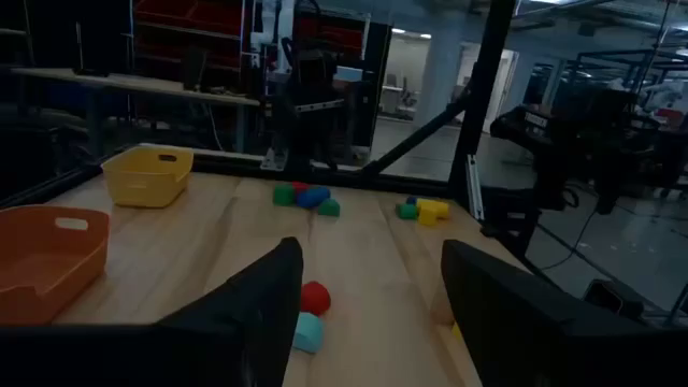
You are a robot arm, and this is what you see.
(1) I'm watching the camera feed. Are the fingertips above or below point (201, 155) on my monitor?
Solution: below
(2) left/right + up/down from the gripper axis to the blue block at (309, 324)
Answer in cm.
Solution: 4.6 to the left, 16.6 down
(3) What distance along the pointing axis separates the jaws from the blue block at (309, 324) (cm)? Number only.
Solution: 16.7
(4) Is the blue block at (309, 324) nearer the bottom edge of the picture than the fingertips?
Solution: yes
